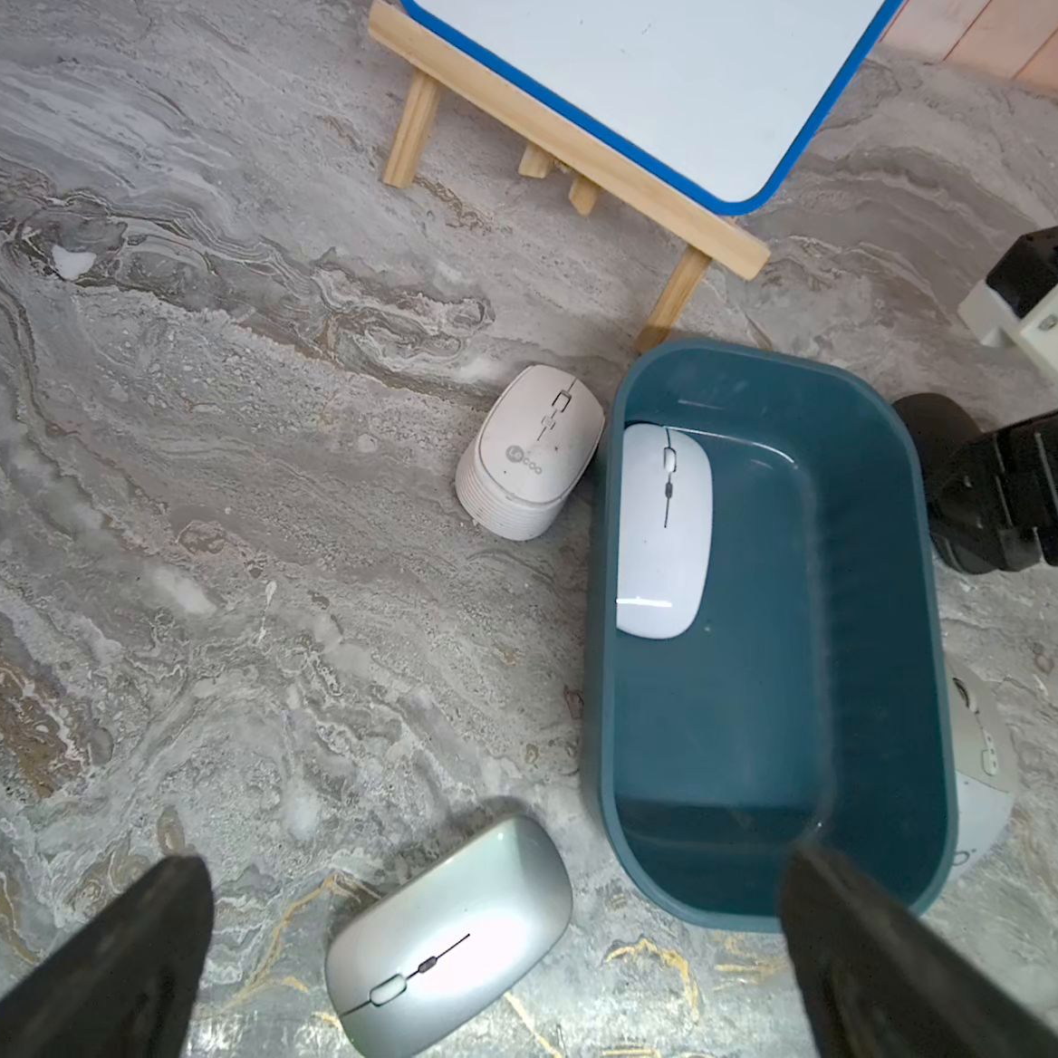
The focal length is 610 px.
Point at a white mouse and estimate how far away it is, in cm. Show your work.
Pixel: (666, 466)
Opposite edges: (661, 637), (669, 427)
Apparent span = √((669 − 661)² + (637 − 427)²) = 210 px
Actual span ≈ 10.2 cm
Distance from the camera = focal length × actual span ÷ apparent span = 610 × 10.2 ÷ 210 = 29.6 cm
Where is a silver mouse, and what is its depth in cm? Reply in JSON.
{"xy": [436, 950], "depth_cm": 25.6}
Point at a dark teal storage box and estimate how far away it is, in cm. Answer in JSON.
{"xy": [762, 727], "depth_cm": 31.8}
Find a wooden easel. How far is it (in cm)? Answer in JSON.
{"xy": [562, 146], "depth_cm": 29.0}
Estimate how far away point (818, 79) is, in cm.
25.4
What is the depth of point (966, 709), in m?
0.310
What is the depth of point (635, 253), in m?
0.383
